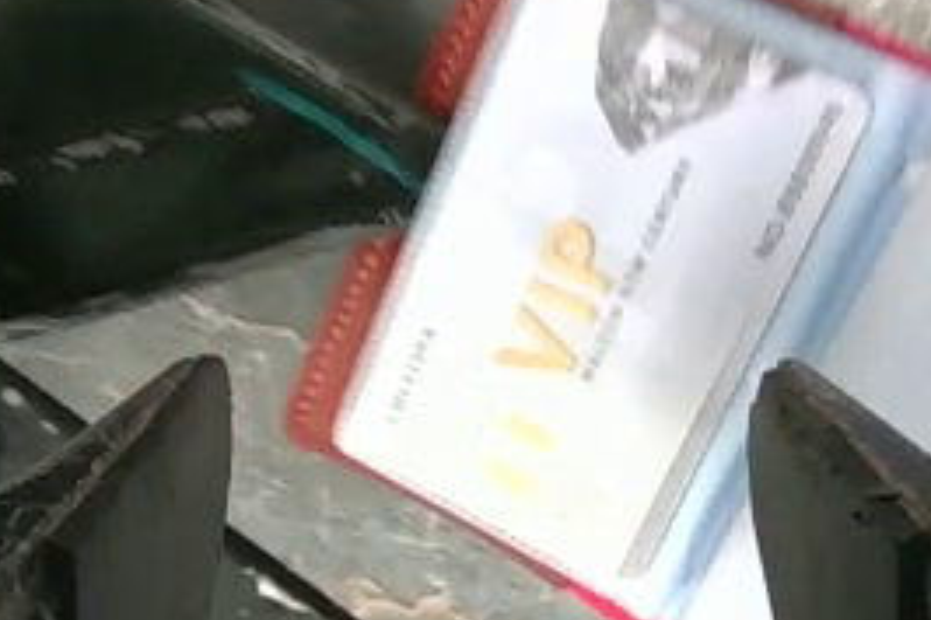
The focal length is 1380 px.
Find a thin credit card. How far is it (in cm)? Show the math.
Location: (638, 173)
Opposite edges: (465, 516), (712, 13)
Apparent size = sqrt((712 - 465)^2 + (516 - 13)^2) = 560 px
True size ≈ 9.2 cm
Distance from the camera = focal length * true size / apparent size = 1380 * 9.2 / 560 = 22.7 cm
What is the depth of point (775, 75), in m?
0.200
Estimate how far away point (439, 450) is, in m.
0.230
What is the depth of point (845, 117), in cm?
19.8
